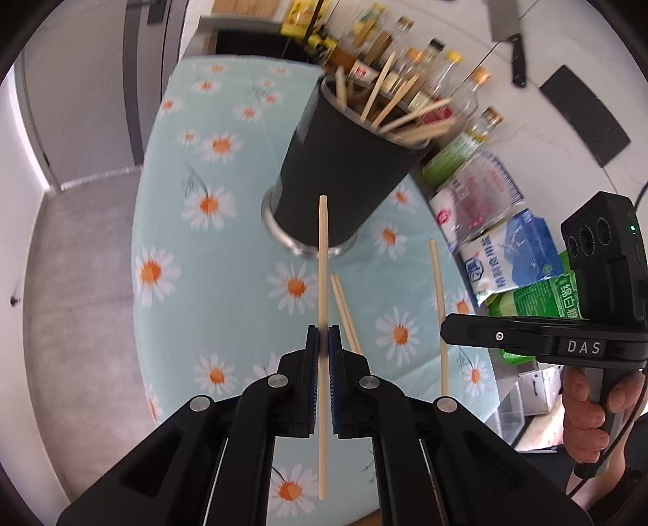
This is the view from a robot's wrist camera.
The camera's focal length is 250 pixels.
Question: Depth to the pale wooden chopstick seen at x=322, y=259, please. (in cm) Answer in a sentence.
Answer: Seen from the camera, the pale wooden chopstick seen at x=322, y=259 lies at a depth of 13.2 centimeters.

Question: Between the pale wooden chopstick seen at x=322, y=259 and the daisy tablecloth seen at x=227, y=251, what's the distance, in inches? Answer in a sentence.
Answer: The real-world distance between the pale wooden chopstick seen at x=322, y=259 and the daisy tablecloth seen at x=227, y=251 is approximately 5.7 inches.

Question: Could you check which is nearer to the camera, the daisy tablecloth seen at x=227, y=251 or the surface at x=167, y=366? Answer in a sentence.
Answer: In this photo, of the daisy tablecloth seen at x=227, y=251 and the surface at x=167, y=366, the one closer to the camera is the surface at x=167, y=366.

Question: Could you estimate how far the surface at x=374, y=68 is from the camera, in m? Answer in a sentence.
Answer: In camera coordinates, the surface at x=374, y=68 has a depth of 0.418 meters.

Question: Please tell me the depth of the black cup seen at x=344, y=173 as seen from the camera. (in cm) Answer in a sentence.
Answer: The estimated depth of the black cup seen at x=344, y=173 from the camera is 17.4 centimeters.

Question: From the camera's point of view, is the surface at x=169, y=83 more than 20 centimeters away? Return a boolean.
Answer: True

